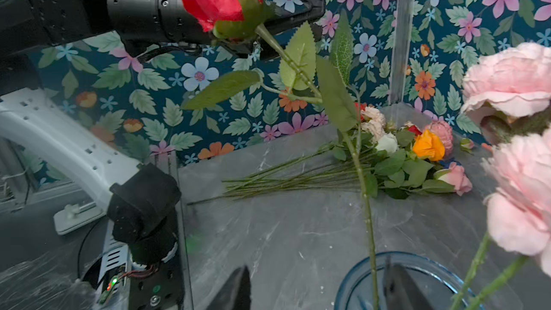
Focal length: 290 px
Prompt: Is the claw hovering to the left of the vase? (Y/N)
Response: Y

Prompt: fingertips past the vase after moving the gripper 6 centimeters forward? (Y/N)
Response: N

